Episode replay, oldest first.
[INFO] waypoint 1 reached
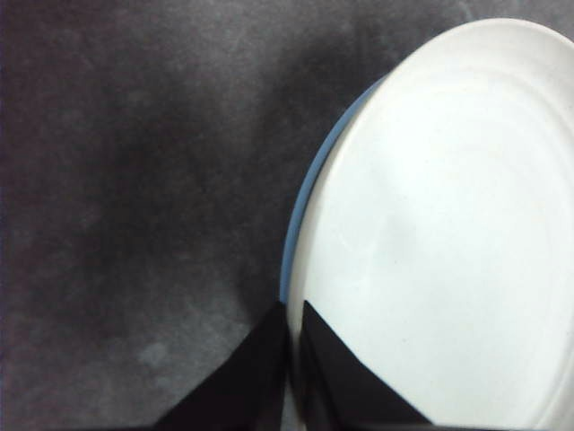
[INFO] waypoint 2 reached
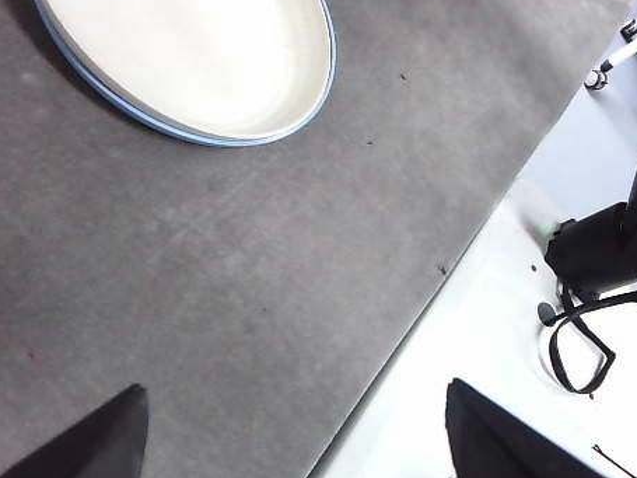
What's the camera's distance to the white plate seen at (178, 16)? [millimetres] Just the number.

405

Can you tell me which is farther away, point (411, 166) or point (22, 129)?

point (411, 166)

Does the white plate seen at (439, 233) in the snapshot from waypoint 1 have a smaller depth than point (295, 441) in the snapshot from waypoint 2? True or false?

True

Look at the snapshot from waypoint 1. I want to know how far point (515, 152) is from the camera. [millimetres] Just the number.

170

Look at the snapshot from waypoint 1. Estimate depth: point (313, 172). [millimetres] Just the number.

106

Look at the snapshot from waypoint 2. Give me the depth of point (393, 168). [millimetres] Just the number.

471

